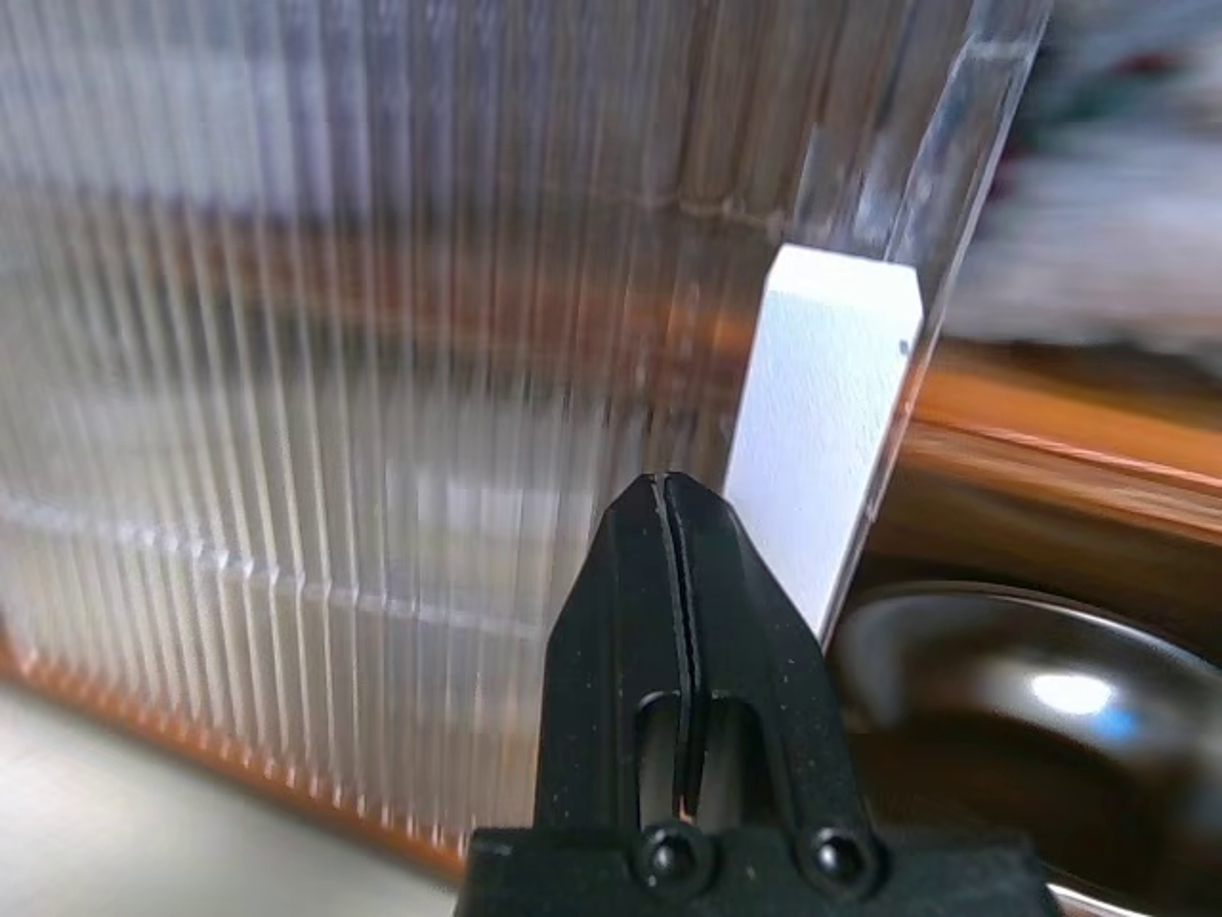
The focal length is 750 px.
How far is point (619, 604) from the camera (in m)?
0.078
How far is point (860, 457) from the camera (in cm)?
10.3
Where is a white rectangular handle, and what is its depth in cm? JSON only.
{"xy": [816, 428], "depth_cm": 10.1}
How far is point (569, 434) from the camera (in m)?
0.188
